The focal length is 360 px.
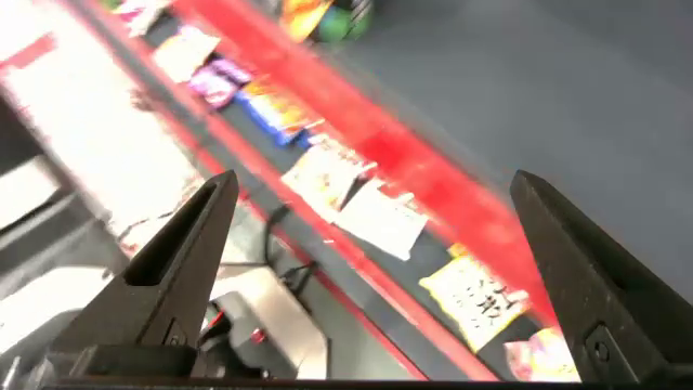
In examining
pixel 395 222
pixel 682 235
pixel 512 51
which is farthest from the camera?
pixel 395 222

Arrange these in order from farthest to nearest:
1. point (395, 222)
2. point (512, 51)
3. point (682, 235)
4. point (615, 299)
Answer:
point (395, 222) → point (512, 51) → point (682, 235) → point (615, 299)

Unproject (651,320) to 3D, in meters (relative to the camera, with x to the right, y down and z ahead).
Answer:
(0.060, 0.025, 0.067)

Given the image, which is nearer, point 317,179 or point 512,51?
point 512,51

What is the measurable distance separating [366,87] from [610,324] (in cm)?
19.2

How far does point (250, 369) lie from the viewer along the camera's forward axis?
82.5 centimetres

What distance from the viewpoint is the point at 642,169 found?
0.645 ft

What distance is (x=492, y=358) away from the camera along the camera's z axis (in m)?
0.551

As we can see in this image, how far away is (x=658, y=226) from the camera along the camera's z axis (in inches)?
7.19

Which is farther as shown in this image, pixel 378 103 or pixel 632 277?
pixel 378 103

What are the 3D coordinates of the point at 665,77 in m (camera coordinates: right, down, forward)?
(0.206, -0.074, 0.223)

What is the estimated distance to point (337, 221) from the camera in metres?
0.630

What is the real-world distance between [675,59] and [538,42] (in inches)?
3.34

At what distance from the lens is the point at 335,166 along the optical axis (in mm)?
647

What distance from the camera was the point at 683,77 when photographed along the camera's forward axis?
0.727 feet

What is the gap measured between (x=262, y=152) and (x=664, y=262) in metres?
0.621

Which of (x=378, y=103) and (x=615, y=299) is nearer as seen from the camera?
(x=615, y=299)

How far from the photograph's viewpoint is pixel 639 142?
8.03 inches

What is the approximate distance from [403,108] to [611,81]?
0.444ft

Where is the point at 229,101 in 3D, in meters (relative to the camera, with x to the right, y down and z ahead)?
(-0.242, -0.195, 0.746)

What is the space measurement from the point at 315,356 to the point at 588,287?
2.731ft

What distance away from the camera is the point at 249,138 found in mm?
709

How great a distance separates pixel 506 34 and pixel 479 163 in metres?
0.107
